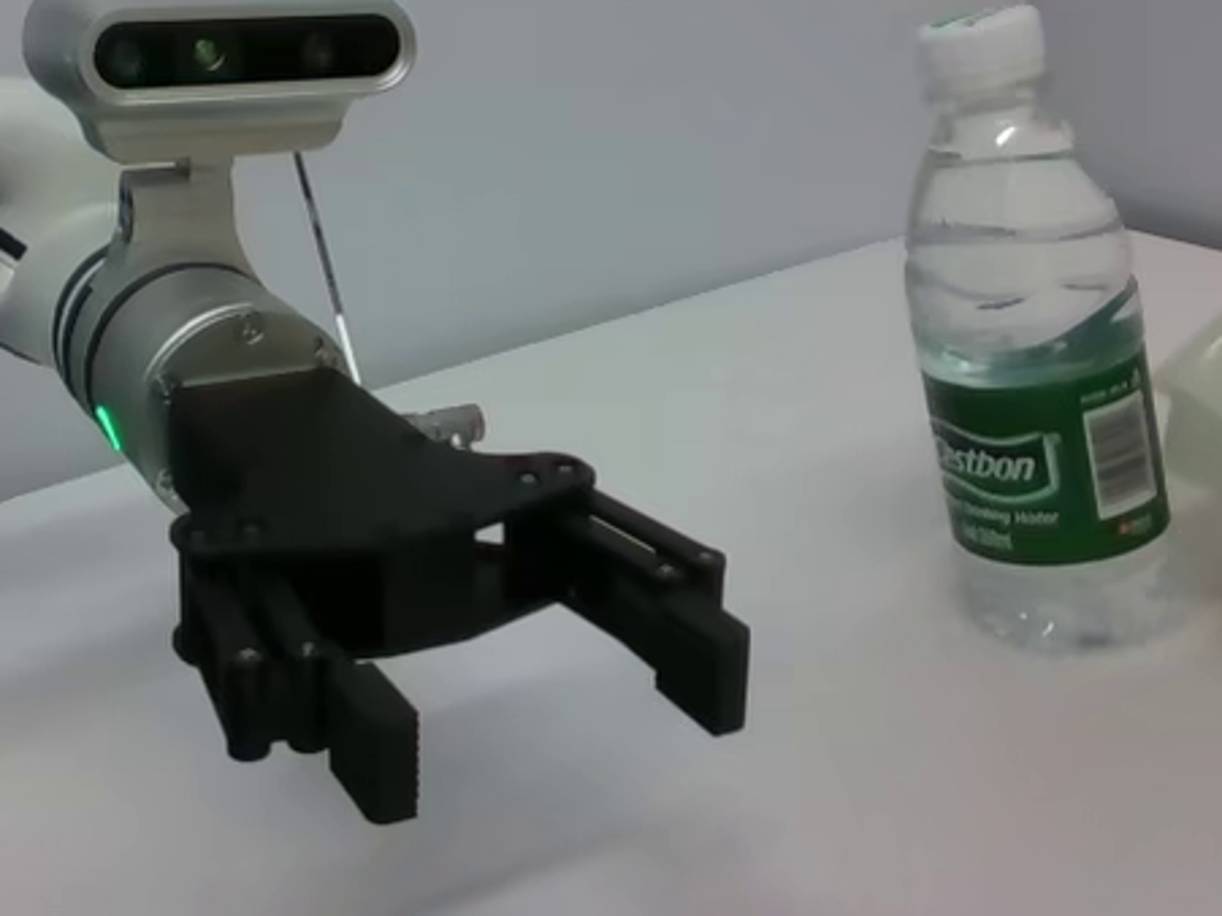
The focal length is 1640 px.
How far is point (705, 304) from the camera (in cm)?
89.4
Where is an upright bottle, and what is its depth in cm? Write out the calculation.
Pixel: (1036, 364)
Endpoints: (979, 16), (1078, 647)
Span in pixels = sqrt((1078 - 979)^2 + (647 - 16)^2) = 639 px
Physical span ≈ 17.9 cm
Depth = focal length * physical span / span in pixels = 1640 * 17.9 / 639 = 45.9 cm
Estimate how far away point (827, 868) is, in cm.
40.0
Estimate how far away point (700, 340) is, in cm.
83.6
